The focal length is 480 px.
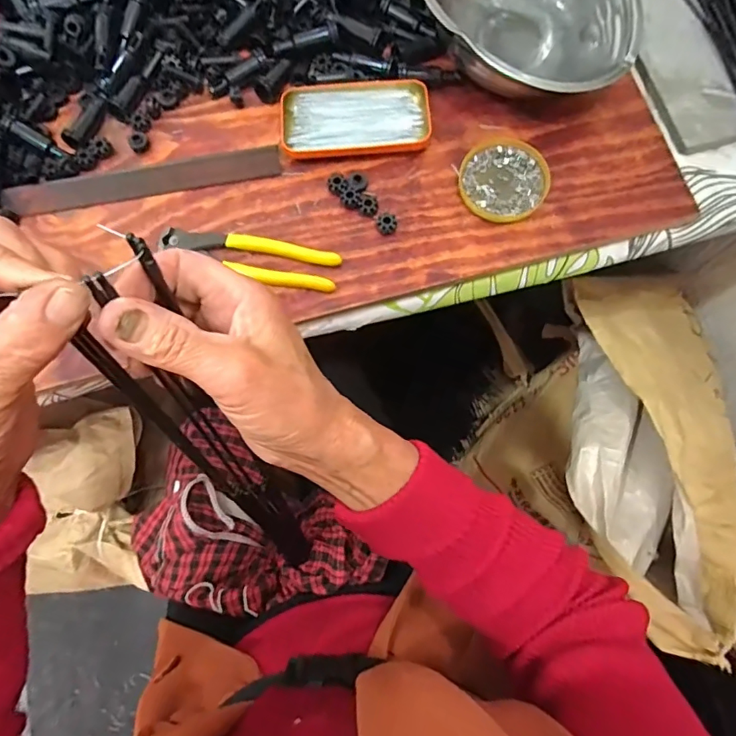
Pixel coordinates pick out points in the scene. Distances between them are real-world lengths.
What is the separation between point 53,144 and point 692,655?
2.806 ft

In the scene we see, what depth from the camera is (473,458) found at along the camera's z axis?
1.055 m

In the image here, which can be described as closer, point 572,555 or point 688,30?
point 572,555

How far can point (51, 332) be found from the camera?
0.188 metres

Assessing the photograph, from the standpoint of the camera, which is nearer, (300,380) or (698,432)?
(300,380)

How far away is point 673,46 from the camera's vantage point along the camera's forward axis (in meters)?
0.511

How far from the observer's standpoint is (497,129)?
19.26 inches

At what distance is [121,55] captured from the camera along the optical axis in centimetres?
48.5

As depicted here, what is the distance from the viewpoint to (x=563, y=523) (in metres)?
0.928

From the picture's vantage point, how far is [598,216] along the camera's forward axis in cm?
46.4

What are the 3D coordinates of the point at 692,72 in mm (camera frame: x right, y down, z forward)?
(341, -310, 508)

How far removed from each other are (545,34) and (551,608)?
549 millimetres

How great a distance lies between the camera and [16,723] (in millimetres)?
313

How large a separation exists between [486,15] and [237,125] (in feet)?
0.955

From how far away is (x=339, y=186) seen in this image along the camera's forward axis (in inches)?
18.09

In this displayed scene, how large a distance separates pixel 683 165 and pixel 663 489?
1.247ft

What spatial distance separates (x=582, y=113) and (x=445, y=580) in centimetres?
47.1

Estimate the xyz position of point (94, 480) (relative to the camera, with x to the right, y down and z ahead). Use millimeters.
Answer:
(-421, 174, 745)

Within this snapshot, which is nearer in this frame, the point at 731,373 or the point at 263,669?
the point at 263,669

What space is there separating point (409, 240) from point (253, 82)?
0.229 m

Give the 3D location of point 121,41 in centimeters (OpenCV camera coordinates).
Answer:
(-24.7, -32.8, 48.6)

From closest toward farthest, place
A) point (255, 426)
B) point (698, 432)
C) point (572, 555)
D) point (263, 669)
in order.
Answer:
point (255, 426) < point (572, 555) < point (263, 669) < point (698, 432)

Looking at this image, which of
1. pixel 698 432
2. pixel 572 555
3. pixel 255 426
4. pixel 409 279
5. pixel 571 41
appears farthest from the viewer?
pixel 698 432
